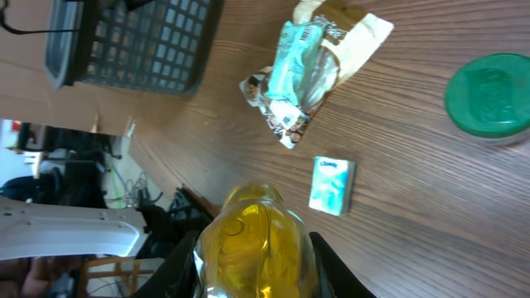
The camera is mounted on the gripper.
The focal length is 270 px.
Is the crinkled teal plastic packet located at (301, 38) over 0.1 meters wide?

no

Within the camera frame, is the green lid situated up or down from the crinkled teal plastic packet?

down

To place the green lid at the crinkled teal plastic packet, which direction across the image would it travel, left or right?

left

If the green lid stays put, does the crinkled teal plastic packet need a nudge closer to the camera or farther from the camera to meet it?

closer

